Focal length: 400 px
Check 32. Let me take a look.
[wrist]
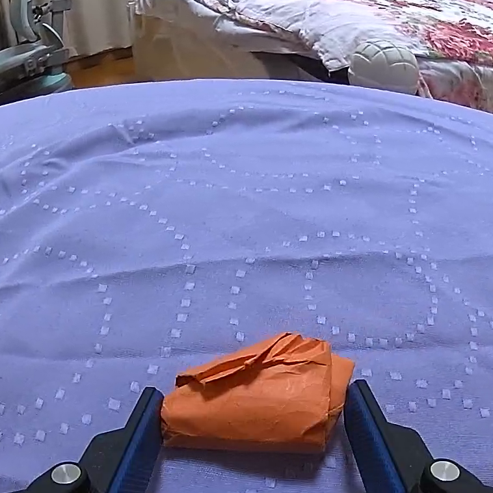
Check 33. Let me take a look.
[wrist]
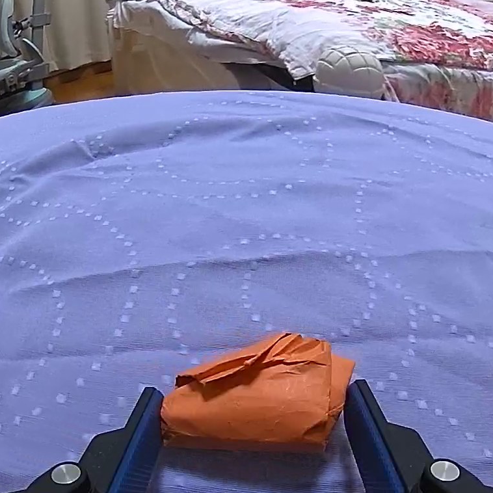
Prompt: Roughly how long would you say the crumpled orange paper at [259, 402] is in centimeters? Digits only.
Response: 5.2

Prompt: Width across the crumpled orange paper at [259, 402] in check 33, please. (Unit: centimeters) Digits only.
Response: 3.2

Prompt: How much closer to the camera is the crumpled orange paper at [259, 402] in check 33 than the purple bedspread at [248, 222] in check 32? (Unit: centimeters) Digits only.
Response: 8.1

